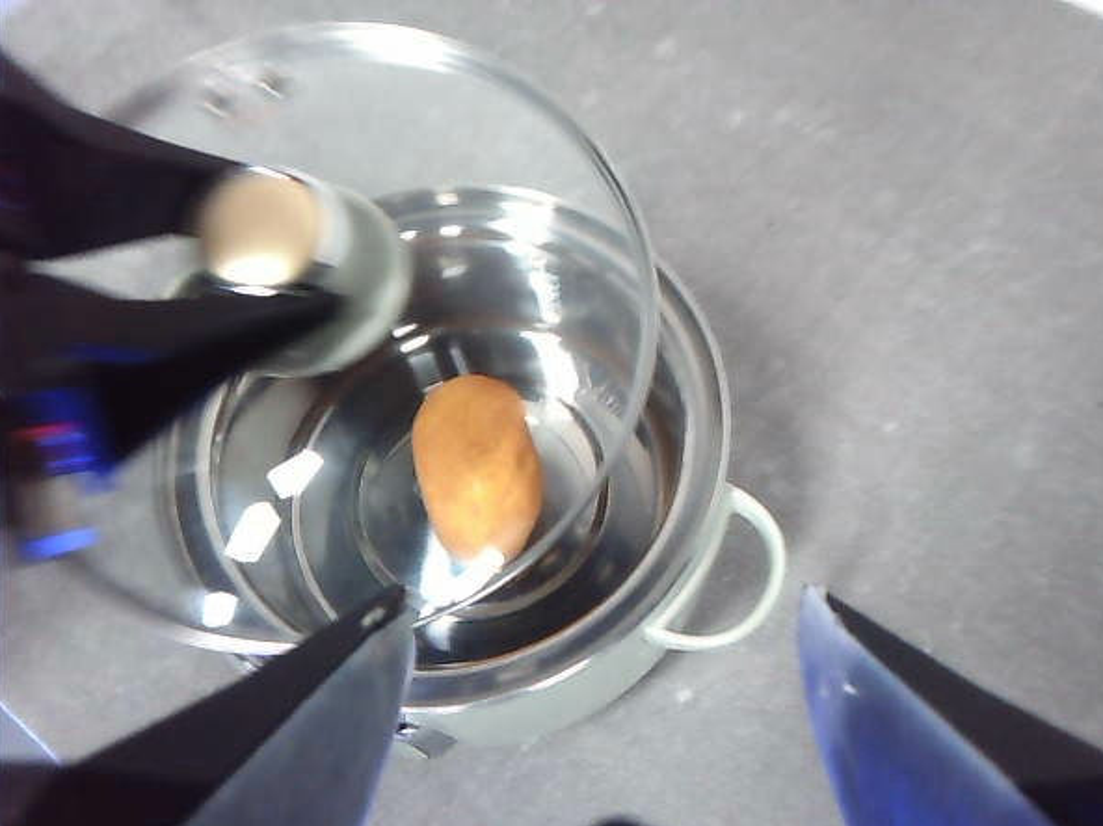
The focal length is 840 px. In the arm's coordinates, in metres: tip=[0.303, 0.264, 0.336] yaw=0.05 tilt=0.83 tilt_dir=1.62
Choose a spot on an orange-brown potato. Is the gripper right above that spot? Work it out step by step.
Orange-brown potato: at (477, 466)
Going straight down, the gripper lands at: (598, 776)
Offset right in the picture ≈ -0.055 m
Offset up in the picture ≈ 0.117 m
Picture right, in the arm's axes = (cos(yaw), sin(yaw)) = (cos(0.05), sin(0.05)) = (0.999, 0.050)
Picture up, in the arm's axes = (-sin(yaw), cos(yaw)) = (-0.050, 0.999)
Move = offset right * picture right + offset up * picture up = -0.055 * (0.999, 0.050) + 0.117 * (-0.050, 0.999) = (-0.061, 0.114) m
New position = tip + move = (0.303, 0.264) + (-0.061, 0.114) = (0.242, 0.378) m
Length of the move = sqrt((-0.061)^2 + 0.114^2) = 0.129 m
Lined up (within 0.02 m)? 0.129 >= 0.02, so no
